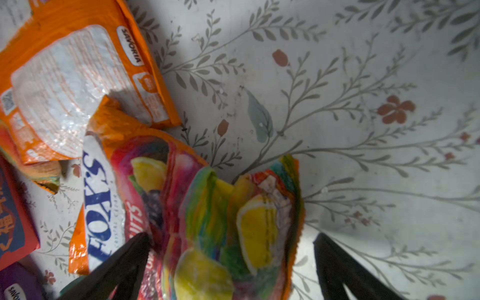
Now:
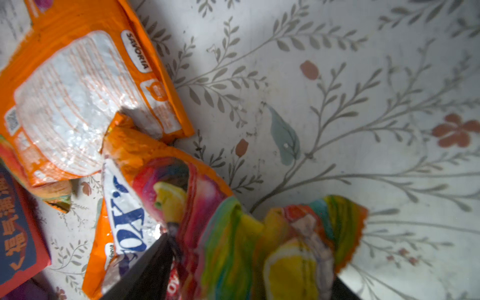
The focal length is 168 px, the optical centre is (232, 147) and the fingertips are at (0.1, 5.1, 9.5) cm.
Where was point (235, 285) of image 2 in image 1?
[213, 233]
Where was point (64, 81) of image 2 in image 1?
[61, 68]
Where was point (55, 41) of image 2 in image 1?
[54, 31]
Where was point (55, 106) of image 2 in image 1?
[52, 91]
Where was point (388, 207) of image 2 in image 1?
[345, 176]
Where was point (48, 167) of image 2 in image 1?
[41, 147]
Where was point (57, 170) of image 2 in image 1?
[49, 151]
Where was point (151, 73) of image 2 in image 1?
[143, 66]
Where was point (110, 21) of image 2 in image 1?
[107, 17]
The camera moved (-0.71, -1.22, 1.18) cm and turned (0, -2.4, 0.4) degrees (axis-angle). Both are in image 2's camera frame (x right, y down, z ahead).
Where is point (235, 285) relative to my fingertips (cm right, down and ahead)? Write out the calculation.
Same point in image 1: (213, 233)
Lens distortion: small
Without the rotation = (213, 233) rotated by (0, 2.4, -0.4) degrees = (221, 233)
Parallax in y = 233 - 285 = -52 px
Pixels from centre = 233 - 147 = 86 px
Depth = (focal length · move down - pixels from centre · move ahead) / parallax = (168 · (-1.22) - 86 · 1.18) / (-52) = (-204.96 - 101.48) / (-52) = -306.44 / (-52) = 5.9 cm
Right of the camera ≈ 0.1 cm
Down from the camera ≈ 4.5 cm
Offset = (right, down, depth) - fingertips = (0.1, 4.5, 5.9) - (0.1, 5.1, 9.5) = (0.0, -0.6, -3.6) cm
Between the fingers? no
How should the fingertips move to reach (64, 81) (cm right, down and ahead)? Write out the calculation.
Same point in image 1: (61, 68)
Lens distortion: small, but non-square pixels can throw off triangulation
Depth ≈ 8.6 cm
Right of the camera ≈ -8.6 cm
Down from the camera ≈ -3.1 cm
Offset = (right, down, depth) - fingertips = (-8.6, -3.1, 8.6) - (0.1, 5.1, 9.5) = (-8.7, -8.2, -0.9) cm
Between the fingers? no
